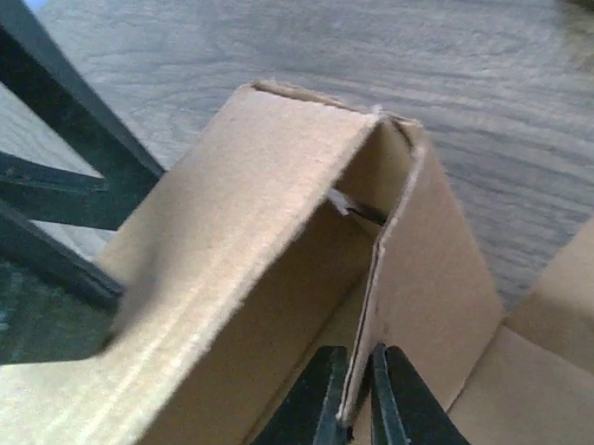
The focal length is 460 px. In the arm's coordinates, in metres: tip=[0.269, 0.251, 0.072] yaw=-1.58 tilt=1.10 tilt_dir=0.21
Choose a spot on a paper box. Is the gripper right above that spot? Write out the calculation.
Paper box: pixel (260, 257)
Going straight down, the gripper lands at: (434, 424)
Offset right in the image ≈ -0.002 m
Offset up in the image ≈ 0.009 m
Image right, in the arm's axes = (cos(yaw), sin(yaw)) = (cos(-1.58), sin(-1.58)) = (-0.009, -1.000)
Image up, in the arm's axes = (-sin(yaw), cos(yaw)) = (1.000, -0.009)
Move = offset right × image right + offset up × image up = -0.002 × (-0.009, -1.000) + 0.009 × (1.000, -0.009) = (0.009, 0.002) m
Goal = tip + move = (0.269, 0.251) + (0.009, 0.002) = (0.278, 0.253) m
Distance to move = √(0.009² + 0.002²) = 0.009 m
Lined up (within 0.02 m)? 0.009 < 0.02, so yes
